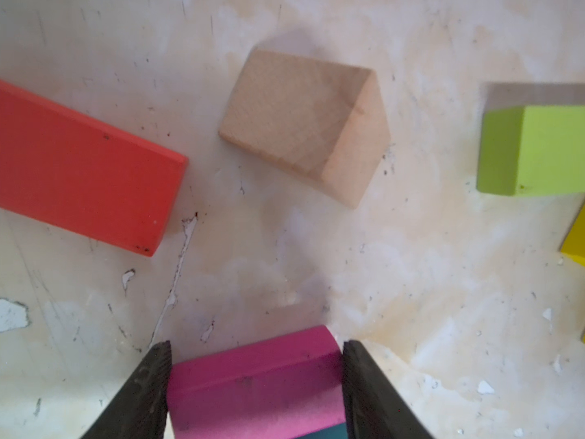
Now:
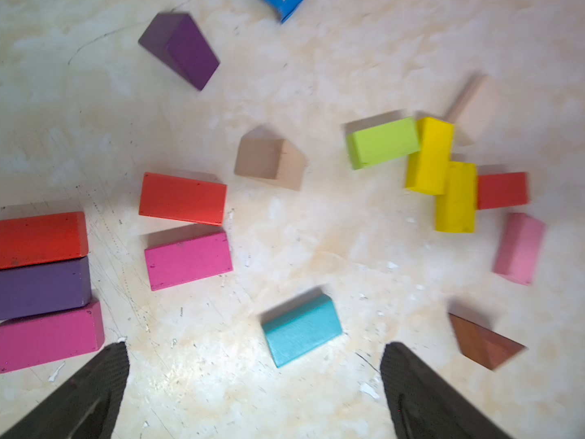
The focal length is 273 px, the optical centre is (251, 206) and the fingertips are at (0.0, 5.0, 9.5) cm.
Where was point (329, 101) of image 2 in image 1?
[476, 20]
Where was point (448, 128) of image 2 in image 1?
out of view
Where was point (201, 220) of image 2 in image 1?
[106, 233]
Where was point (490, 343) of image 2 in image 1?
out of view
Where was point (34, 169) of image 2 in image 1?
out of view
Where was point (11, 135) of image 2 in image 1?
out of view
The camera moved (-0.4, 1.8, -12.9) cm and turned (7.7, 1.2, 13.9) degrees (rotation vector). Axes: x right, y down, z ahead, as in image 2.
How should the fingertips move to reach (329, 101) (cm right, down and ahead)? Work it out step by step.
In image 1: (476, 20)
Lens distortion: small
Corrected for the turn = (476, 20) rotated by (-7.7, -1.2, -13.9) degrees = (406, 30)
Disparity in x = 406 - 329 = 77 px
Pixels from centre = 406 - 251 = 155 px
Depth = (focal length * move right - pixels from centre * move ahead) / disparity = (273 * (-0.4) - 155 * (-12.9)) / 77 = (-109.2 - (-1999.5)) / 77 = 1890.3 / 77 = 24.5 cm
Right of the camera ~ 7.0 cm
Down from the camera ~ -8.8 cm
From the fingertips = (right, down, depth) - fingertips = (7.0, -8.8, 24.5) - (0.0, 5.0, 9.5) = (7.0, -13.8, 15.0) cm
Between the fingers? no
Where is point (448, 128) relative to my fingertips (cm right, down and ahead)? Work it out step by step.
In image 1: out of view, so can't triangulate
Estimated depth ~ 24.8 cm
Right of the camera ~ 17.9 cm
Down from the camera ~ -6.6 cm
From the fingertips = (right, down, depth) - fingertips = (17.9, -6.6, 24.8) - (0.0, 5.0, 9.5) = (17.9, -11.6, 15.3) cm
Between the fingers? no
